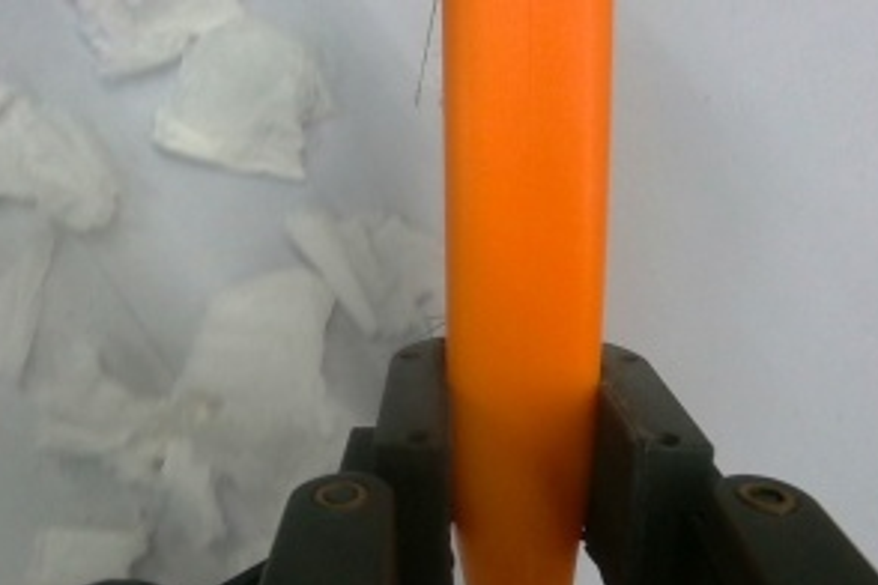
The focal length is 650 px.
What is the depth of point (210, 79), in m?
0.202
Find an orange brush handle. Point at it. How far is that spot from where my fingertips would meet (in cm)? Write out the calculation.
Where the fingertips would meet: at (507, 395), depth ≈ 11.2 cm
Orange brush handle: at (524, 46), depth ≈ 7.8 cm
Ahead = object depth - fingertip depth = 7.8 - 11.2 = -3.4 cm
Right of the fingertips ≈ -0.1 cm
Down from the fingertips ≈ -4.4 cm
Distance = sqrt(ahead^2 + right^2 + down^2) = sqrt((-3.4)^2 + (-0.1)^2 + (-4.4)^2) = 5.6 cm
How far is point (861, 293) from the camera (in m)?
0.222
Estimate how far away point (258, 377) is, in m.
0.198
